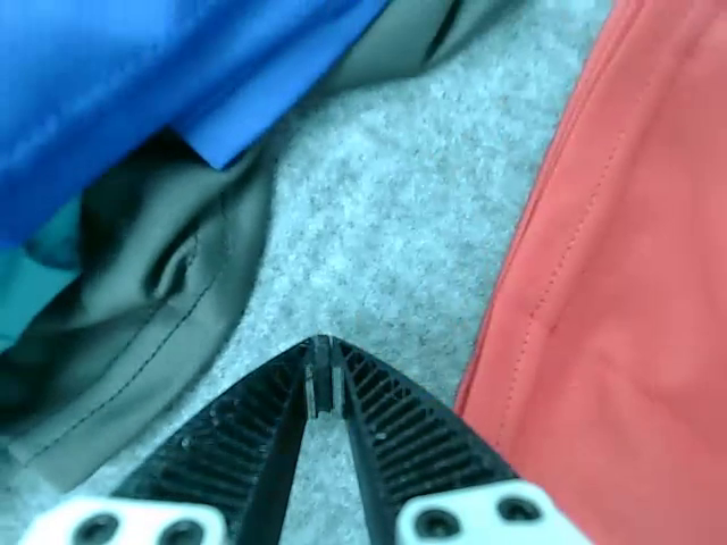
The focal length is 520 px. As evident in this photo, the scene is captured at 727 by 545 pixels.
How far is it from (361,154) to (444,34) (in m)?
0.035

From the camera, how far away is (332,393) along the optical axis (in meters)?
0.120

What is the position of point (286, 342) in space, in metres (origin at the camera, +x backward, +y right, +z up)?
(-0.139, -0.017, -0.020)

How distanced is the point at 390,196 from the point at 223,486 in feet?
0.273

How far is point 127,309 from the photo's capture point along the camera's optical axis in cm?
12.7

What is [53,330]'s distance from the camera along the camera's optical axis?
0.132 meters

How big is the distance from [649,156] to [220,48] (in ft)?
0.358

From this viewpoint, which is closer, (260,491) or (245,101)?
(260,491)

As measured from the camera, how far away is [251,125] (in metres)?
0.116

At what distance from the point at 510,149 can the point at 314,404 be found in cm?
8.4

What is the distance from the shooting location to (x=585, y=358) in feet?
0.451

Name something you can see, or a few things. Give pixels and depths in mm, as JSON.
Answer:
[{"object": "heaped blue shirt", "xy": [148, 81], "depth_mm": 96}]

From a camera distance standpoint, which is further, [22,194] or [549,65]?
[549,65]

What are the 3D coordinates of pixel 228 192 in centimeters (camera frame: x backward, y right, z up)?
(-12.9, -3.0, 1.9)

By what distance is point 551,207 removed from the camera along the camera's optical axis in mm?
134

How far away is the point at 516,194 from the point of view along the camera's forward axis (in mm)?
140

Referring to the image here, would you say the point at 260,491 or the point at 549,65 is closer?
the point at 260,491

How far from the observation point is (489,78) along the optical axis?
137 mm
